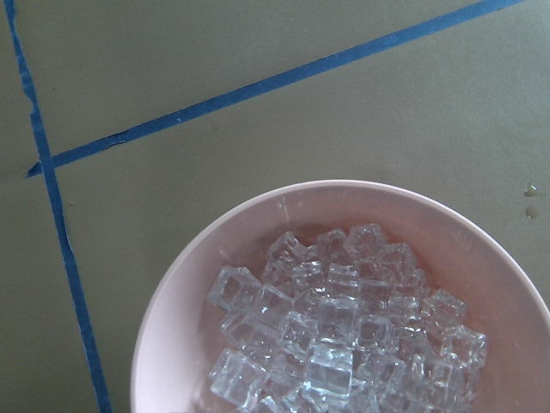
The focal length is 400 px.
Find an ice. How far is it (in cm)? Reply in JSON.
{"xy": [234, 288], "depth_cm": 24.8}
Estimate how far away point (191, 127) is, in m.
0.308
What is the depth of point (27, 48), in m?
0.331
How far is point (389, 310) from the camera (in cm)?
23.8
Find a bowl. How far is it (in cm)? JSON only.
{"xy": [180, 339], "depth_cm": 23.0}
